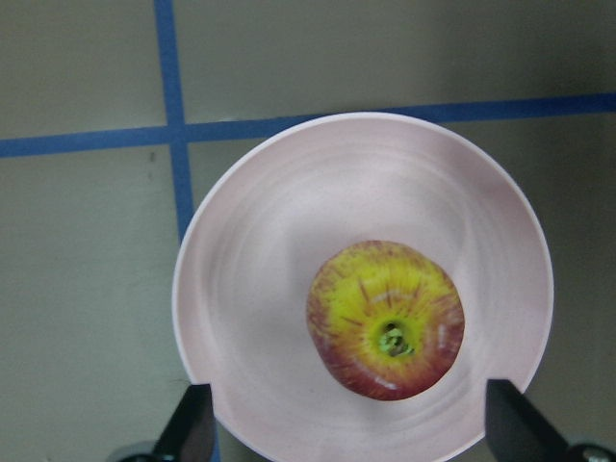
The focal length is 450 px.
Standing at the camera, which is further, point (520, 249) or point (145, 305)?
point (145, 305)

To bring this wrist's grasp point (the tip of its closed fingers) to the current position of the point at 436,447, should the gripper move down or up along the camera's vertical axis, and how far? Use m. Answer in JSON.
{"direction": "down", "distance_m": 0.063}

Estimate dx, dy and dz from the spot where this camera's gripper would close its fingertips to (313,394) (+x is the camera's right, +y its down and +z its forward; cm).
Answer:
(-1.1, 3.7, 10.0)

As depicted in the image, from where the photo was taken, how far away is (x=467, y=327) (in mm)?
254

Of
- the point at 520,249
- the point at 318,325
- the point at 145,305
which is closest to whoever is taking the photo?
the point at 318,325

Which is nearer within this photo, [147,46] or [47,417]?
[147,46]

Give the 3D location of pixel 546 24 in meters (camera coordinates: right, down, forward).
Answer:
(0.124, -0.109, 0.235)

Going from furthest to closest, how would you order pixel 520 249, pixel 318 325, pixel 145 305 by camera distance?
pixel 145 305
pixel 520 249
pixel 318 325

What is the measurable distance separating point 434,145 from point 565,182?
8.3 cm

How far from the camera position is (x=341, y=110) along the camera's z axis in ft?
0.795

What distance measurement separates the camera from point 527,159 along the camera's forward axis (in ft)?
0.806

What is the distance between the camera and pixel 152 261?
256 millimetres

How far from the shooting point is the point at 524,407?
0.406 feet

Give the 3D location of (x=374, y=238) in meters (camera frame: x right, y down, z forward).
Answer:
(0.035, 0.005, 0.249)

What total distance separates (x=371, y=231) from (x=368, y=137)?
0.172 feet

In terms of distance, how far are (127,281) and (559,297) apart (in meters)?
0.251

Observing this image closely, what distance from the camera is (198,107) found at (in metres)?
0.243

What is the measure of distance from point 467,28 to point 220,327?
0.211 metres

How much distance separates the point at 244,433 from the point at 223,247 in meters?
0.103

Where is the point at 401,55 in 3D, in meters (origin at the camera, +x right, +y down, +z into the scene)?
(0.048, -0.093, 0.238)

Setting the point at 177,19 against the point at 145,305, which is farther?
the point at 145,305

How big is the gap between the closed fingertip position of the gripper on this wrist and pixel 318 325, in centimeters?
4.0

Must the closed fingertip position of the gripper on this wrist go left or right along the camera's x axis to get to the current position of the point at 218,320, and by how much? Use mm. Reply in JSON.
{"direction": "left", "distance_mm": 65}

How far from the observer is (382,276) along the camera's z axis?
0.187m

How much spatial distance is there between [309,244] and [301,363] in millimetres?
70

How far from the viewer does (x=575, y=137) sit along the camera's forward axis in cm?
24.4

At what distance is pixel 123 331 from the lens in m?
0.262
